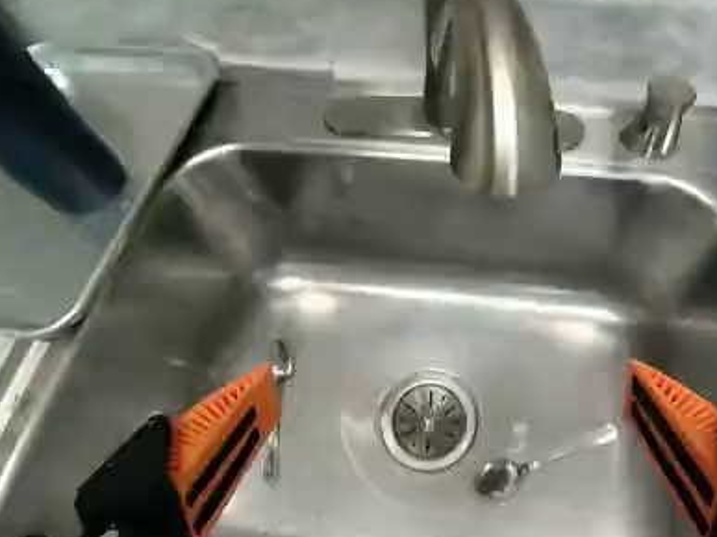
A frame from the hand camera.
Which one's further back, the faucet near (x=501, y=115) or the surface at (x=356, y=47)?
surface at (x=356, y=47)
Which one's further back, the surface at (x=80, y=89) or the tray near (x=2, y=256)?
surface at (x=80, y=89)
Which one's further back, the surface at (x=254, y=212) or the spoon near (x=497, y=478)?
surface at (x=254, y=212)
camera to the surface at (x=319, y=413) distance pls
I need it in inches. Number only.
21.3
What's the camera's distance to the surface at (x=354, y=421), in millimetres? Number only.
531
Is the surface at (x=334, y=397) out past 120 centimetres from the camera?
no
